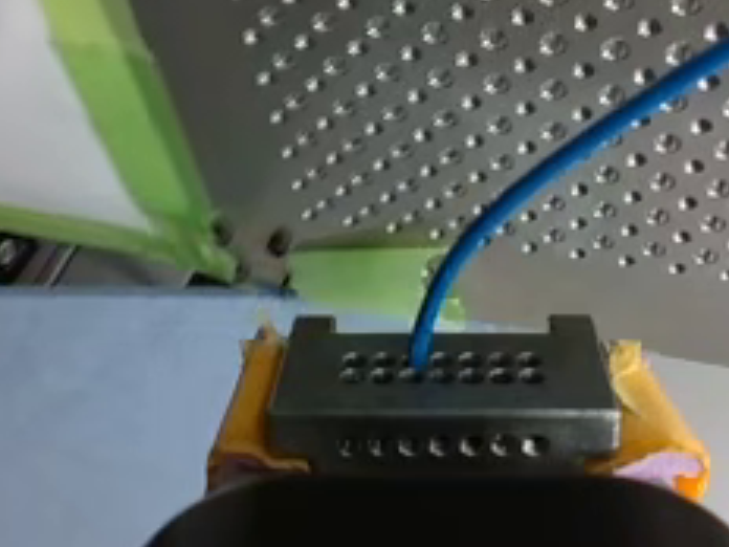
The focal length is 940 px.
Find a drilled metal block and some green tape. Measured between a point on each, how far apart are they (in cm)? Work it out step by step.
Drilled metal block: pixel (507, 407), depth: about 10.9 cm
Green tape: pixel (369, 281), depth: about 43.9 cm
Gap in the image plane: about 3.6 cm
Depth gap = 43.9 - 10.9 = 33.0 cm
Distance = sqrt(gap in the image plane^2 + depth gap^2) = sqrt(3.6^2 + 33.0^2) = 33.2 cm
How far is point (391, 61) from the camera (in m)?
0.336
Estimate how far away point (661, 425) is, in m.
0.116
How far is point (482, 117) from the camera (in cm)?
34.5
